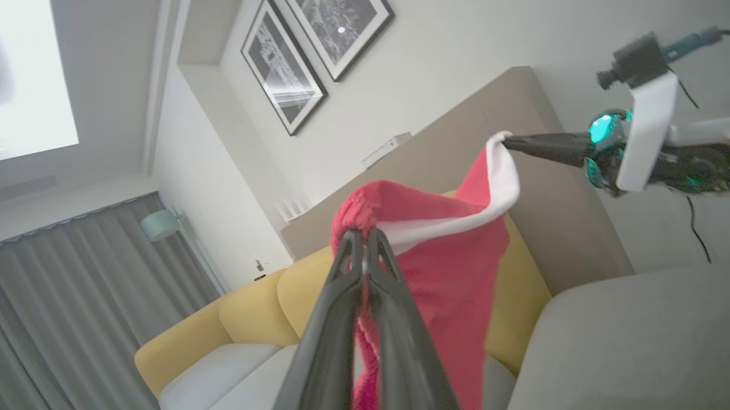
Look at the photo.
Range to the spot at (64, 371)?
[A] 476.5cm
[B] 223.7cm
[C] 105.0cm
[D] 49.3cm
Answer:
[B] 223.7cm
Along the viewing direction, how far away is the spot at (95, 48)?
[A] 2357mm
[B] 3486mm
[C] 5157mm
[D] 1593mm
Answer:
[D] 1593mm
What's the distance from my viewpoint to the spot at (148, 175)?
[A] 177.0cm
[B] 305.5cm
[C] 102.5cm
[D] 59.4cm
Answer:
[B] 305.5cm
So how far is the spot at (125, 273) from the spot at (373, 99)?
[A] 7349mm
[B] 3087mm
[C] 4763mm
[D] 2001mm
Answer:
[B] 3087mm
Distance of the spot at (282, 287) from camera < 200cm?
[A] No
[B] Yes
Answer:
[B] Yes
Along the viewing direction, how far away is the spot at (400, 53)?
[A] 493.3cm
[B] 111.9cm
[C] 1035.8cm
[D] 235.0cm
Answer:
[B] 111.9cm
